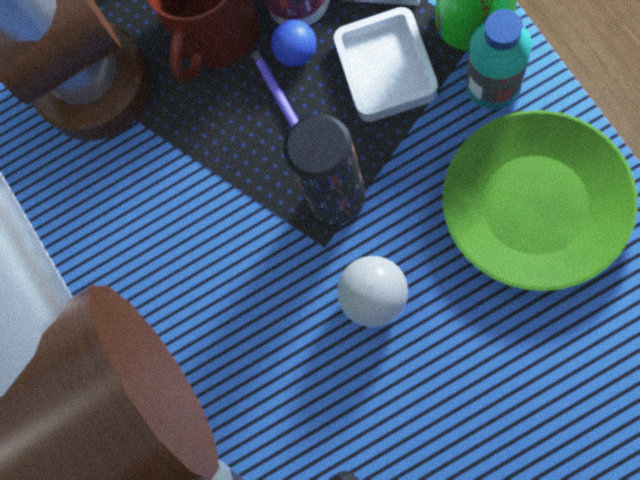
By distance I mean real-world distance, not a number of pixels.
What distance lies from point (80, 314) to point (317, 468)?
0.420 metres

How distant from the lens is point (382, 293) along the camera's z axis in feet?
2.042

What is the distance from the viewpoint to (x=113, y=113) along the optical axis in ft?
2.381

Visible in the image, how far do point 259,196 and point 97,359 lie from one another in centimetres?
46.6

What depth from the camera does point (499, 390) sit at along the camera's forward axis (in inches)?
25.42

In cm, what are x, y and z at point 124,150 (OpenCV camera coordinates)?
(-19.3, -8.8, 75.3)

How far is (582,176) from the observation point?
0.677 metres

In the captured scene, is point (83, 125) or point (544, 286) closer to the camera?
point (544, 286)

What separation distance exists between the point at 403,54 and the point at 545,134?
0.156 meters

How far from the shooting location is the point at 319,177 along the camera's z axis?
1.891 ft

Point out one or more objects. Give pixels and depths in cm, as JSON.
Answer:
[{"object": "pen", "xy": [274, 88], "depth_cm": 73.6}, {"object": "bottle", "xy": [498, 60], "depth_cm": 63.2}]

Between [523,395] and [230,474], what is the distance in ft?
1.224

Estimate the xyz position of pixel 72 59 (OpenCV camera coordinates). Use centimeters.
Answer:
(-21.0, -15.3, 64.9)

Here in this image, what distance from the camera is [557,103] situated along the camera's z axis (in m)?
0.702

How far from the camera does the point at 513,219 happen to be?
2.220 ft

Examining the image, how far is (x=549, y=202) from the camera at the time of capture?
676 millimetres

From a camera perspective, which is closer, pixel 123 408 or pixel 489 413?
pixel 123 408

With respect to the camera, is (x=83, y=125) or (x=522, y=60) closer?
(x=522, y=60)
